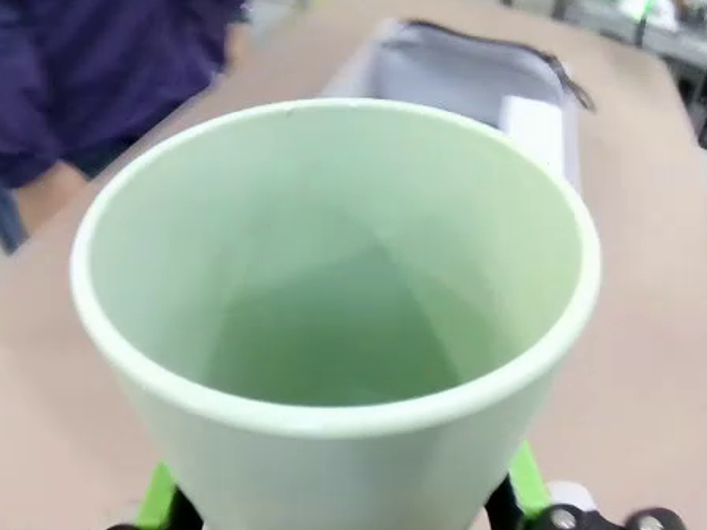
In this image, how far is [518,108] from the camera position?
48.6 cm

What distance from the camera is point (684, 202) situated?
55.1 centimetres

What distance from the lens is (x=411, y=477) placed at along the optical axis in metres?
0.07

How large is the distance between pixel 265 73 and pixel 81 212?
0.31 m

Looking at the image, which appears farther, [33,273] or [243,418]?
[33,273]

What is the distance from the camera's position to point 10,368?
0.32 meters

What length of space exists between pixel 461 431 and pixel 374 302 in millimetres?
72

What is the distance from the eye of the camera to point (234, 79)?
627 mm

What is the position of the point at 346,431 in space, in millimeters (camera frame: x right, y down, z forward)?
(-1, 18, 61)

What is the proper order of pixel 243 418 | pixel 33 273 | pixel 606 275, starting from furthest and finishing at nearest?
pixel 606 275, pixel 33 273, pixel 243 418

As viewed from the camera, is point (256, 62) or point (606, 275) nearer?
point (606, 275)

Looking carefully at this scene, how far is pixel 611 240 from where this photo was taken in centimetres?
48.5

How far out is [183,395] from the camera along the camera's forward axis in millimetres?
62

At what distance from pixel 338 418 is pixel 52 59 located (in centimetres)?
53.4

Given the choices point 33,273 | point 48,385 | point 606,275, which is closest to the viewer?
point 48,385

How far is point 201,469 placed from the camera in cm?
7.4

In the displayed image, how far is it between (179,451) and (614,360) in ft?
1.25

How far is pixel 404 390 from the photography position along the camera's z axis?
0.481ft

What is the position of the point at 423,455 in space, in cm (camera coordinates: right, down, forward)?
(0.9, 2.3, 6.7)

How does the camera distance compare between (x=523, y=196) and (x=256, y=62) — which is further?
(x=256, y=62)

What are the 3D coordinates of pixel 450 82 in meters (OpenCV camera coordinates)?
(0.100, -0.183, 0.552)

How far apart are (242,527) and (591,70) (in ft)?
2.83

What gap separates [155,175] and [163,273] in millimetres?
19
